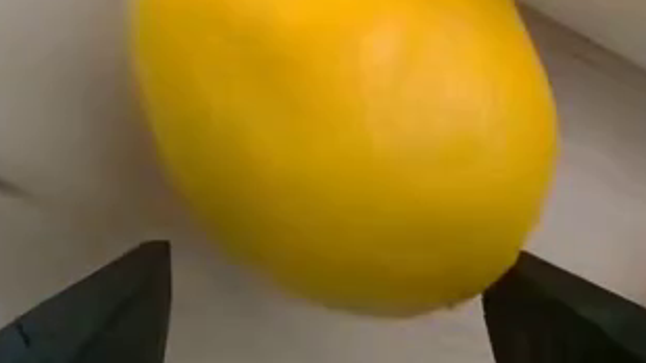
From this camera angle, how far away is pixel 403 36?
76 millimetres

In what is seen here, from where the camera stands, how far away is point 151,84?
0.084 m

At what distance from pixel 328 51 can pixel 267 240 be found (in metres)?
0.024

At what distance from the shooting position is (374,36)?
0.075 meters

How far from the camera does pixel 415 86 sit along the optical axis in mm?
76

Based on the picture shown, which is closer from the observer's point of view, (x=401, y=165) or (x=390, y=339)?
(x=401, y=165)

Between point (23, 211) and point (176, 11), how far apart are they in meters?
0.058

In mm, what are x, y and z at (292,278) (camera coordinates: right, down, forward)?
(-4, 12, 84)

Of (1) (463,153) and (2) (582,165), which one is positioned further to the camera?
(2) (582,165)

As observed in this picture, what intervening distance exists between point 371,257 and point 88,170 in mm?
62

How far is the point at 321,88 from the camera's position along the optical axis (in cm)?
7.4

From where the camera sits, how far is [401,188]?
0.076 meters

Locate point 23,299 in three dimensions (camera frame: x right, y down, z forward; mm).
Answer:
(-56, 22, 122)

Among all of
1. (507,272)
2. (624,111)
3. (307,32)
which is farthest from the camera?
(624,111)

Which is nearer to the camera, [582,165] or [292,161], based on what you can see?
[292,161]

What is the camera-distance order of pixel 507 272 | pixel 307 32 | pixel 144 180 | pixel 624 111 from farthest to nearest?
1. pixel 624 111
2. pixel 144 180
3. pixel 507 272
4. pixel 307 32

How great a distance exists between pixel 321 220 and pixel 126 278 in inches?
1.08

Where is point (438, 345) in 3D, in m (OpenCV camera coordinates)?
(0.025, 0.036, 0.156)

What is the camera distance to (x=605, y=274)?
6.50 inches

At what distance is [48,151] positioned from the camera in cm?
11.4

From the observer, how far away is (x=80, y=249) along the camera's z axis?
12.2 centimetres

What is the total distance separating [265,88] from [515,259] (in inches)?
1.58
